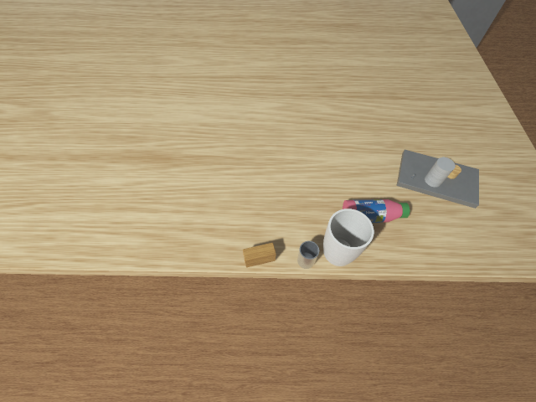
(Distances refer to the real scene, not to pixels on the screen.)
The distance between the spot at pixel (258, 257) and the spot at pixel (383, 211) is 247 millimetres.
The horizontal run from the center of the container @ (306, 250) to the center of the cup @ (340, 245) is 64 millimetres.
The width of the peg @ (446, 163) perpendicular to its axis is 34 millimetres.
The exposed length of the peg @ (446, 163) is 55 millimetres.
